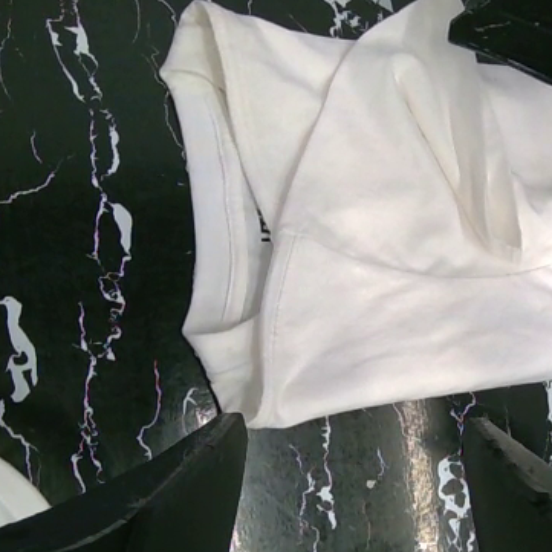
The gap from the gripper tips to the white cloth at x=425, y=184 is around 28 centimetres.
